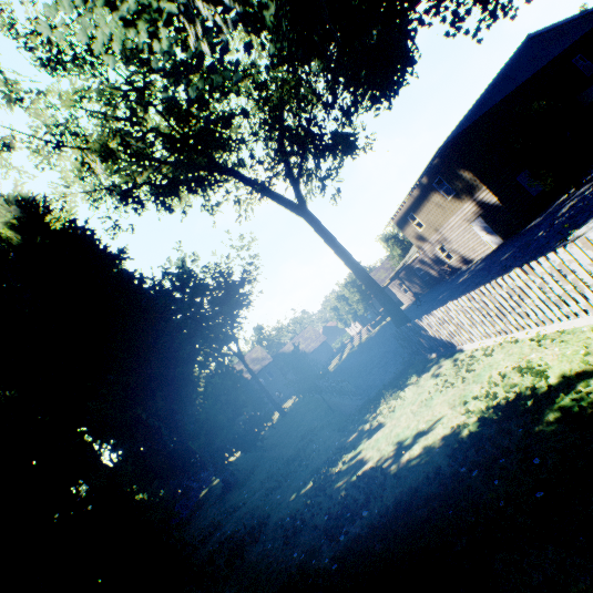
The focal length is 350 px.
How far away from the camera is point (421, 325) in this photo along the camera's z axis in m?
10.7

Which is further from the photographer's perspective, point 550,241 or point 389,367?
point 389,367

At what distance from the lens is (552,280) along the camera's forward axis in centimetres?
566

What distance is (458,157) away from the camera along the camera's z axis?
849 inches

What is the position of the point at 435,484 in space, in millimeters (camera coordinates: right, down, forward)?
(2009, 2732, 4873)

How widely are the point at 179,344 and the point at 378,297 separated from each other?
14.6 metres

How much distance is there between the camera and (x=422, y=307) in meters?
25.1

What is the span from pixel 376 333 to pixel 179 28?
98.6ft

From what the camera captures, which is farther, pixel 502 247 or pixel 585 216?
pixel 502 247

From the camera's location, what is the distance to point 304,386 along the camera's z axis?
2170 cm

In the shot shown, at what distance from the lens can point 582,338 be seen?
5232 millimetres

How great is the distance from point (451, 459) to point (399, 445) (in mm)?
2212

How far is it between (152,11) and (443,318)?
526 inches

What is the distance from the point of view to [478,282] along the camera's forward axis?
1665 cm

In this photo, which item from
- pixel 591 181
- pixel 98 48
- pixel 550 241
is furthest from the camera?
pixel 591 181

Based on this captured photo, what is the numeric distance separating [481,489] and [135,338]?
2337 cm

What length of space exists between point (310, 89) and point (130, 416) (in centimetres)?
2278

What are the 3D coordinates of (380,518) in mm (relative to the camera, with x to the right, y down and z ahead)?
(1304, 3427, 5219)

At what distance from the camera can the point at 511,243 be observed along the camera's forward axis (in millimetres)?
19306

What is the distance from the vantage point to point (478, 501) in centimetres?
391

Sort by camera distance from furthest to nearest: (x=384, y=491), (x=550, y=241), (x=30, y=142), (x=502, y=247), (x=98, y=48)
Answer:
(x=30, y=142) → (x=502, y=247) → (x=550, y=241) → (x=98, y=48) → (x=384, y=491)

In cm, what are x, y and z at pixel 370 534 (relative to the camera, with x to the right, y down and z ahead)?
(108, 345, 489)
